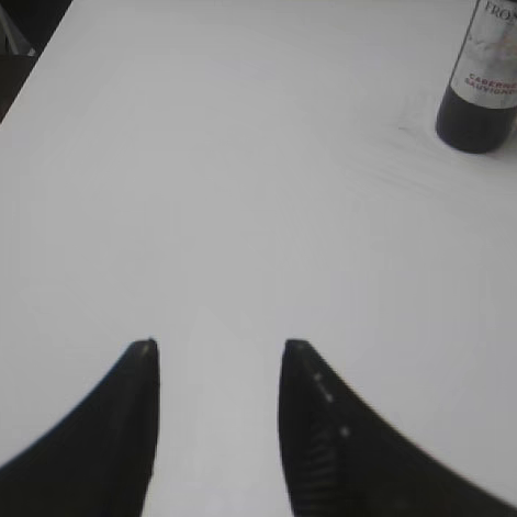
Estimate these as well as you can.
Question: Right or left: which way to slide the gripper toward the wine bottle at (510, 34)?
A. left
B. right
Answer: B

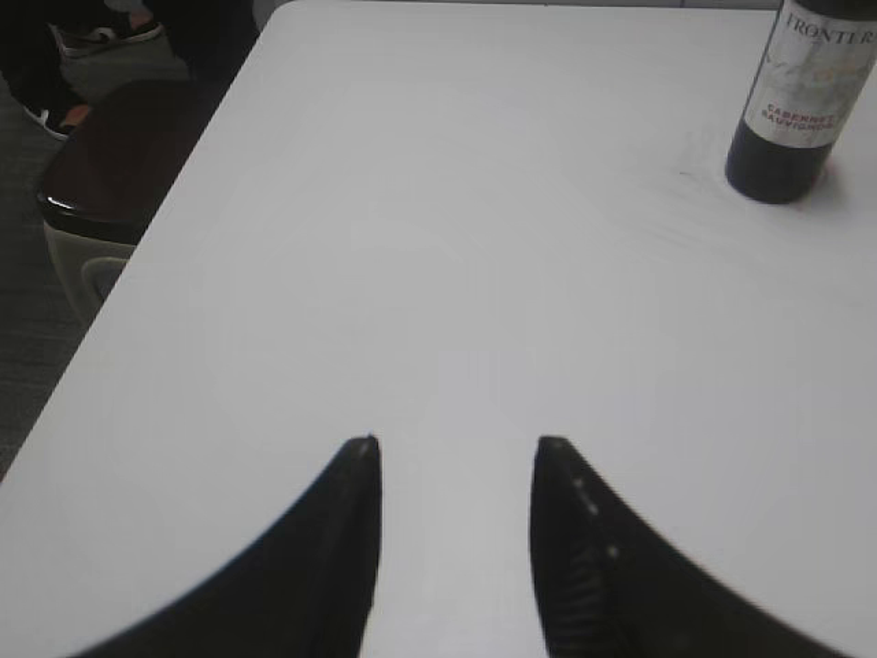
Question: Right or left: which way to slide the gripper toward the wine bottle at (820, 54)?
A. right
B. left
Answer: A

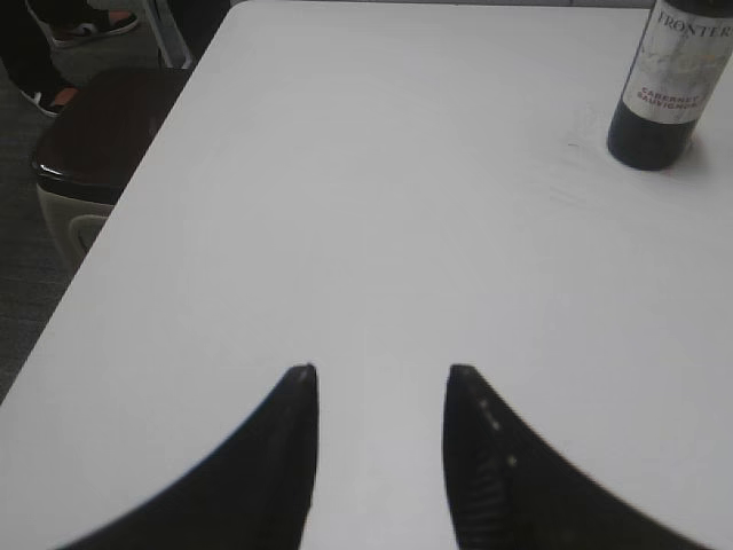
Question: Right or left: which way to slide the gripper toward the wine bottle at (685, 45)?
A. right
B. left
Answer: A

